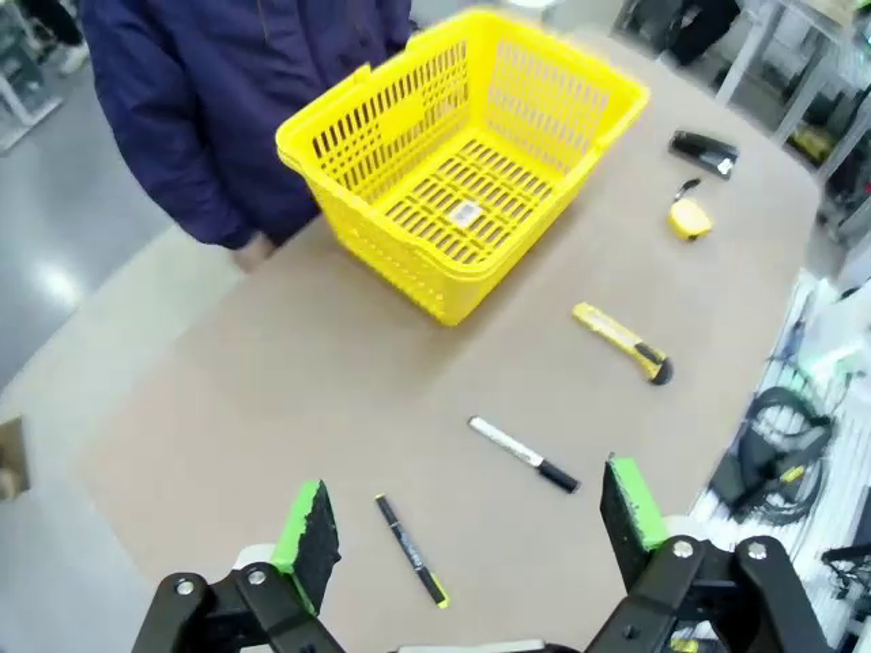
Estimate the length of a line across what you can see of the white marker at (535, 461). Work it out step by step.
True span ≈ 13.8 cm
Edges: (471, 418), (576, 489)
Span in pixels = √((576 - 471)² + (489 - 418)²) = 127 px
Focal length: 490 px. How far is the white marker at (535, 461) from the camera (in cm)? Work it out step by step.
Distance from the camera = focal length · true span / span in pixels = 490 · 13.8 / 127 = 53.2 cm
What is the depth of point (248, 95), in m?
0.56
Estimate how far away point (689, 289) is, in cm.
60.7
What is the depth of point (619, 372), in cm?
55.7
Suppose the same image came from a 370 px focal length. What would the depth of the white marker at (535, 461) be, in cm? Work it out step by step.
Distance from the camera = focal length · true span / span in pixels = 370 · 13.8 / 127 = 40.2 cm
